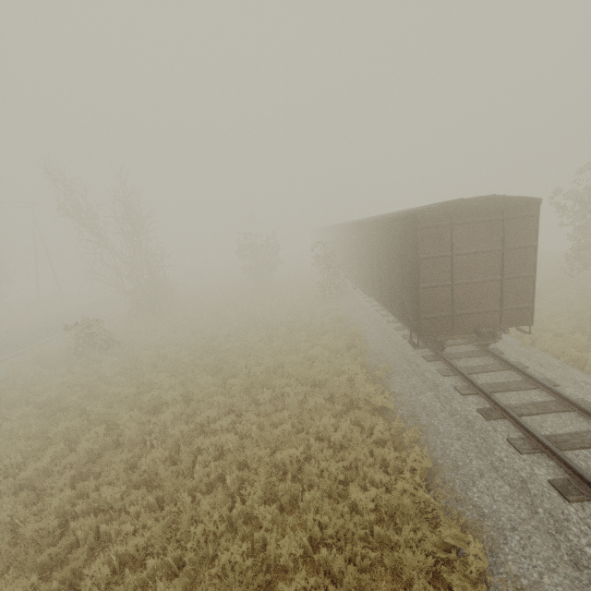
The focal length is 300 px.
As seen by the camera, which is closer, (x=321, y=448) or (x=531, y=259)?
(x=321, y=448)

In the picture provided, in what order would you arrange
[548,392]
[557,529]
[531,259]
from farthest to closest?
1. [531,259]
2. [548,392]
3. [557,529]

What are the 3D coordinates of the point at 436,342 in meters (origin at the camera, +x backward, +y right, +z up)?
(-9.88, 4.71, -1.56)

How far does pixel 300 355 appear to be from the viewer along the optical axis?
12.3 metres

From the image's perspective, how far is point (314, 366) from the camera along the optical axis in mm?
11328

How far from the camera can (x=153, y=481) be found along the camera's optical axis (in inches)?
276

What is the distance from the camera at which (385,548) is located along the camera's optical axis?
4848 millimetres

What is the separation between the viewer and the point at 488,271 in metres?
8.55

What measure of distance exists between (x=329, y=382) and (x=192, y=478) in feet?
16.7

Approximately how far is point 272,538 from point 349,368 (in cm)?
682

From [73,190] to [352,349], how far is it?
22262mm

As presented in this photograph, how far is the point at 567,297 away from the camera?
15.0 metres

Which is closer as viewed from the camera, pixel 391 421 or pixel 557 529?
pixel 557 529

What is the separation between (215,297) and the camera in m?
26.2

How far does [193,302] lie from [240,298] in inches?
182

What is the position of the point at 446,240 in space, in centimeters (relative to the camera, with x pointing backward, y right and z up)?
(-837, 428, 156)

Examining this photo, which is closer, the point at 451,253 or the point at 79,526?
the point at 79,526

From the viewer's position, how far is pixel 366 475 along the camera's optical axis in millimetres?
6191

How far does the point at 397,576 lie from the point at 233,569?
2658 mm

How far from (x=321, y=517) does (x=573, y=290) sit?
1895 centimetres

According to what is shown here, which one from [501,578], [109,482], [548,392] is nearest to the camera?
[501,578]

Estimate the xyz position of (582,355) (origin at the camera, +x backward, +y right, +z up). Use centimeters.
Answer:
(-962, 934, -197)

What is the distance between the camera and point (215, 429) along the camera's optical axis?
8156 millimetres
